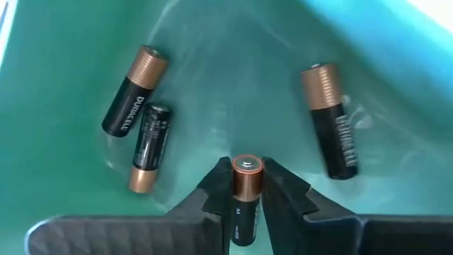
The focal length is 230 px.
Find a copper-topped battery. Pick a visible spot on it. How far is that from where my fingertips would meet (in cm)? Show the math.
Where the fingertips would meet: at (249, 169), depth ≈ 11.0 cm
Copper-topped battery: at (320, 77), depth ≈ 8.8 cm
Ahead = object depth − fingertip depth = 8.8 − 11.0 = -2.2 cm
Right of the fingertips ≈ 2.5 cm
Down from the fingertips ≈ -3.9 cm
Total distance = √(ahead² + right² + down²) = √((-2.2)² + 2.5² + (-3.9)²) = 5.1 cm
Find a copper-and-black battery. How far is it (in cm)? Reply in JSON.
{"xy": [146, 70], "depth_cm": 10.2}
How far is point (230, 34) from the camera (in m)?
0.10
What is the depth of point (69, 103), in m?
0.10
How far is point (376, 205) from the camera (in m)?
0.10
